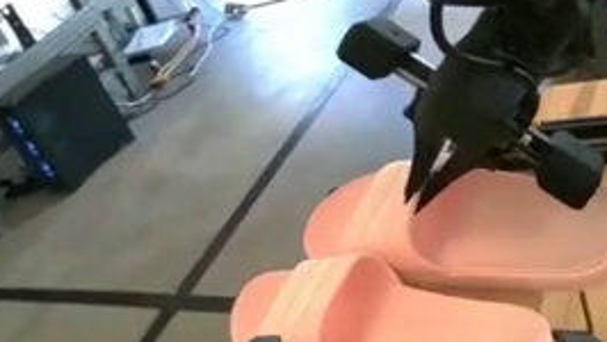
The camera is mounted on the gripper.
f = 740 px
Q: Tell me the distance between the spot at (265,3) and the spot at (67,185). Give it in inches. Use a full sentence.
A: Measured in 3D, the distance from the spot at (265,3) to the spot at (67,185) is 73.1 inches.
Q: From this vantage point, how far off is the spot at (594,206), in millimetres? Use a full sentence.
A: The camera sees the spot at (594,206) at a depth of 481 millimetres.
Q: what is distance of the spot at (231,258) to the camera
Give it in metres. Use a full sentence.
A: Seen from the camera, the spot at (231,258) lies at a depth of 2.540 metres.
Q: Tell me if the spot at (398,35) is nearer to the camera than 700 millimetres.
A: yes
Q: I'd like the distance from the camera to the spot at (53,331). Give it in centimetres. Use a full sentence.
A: The camera is separated from the spot at (53,331) by 260.5 centimetres.
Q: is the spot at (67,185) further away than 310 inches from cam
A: no
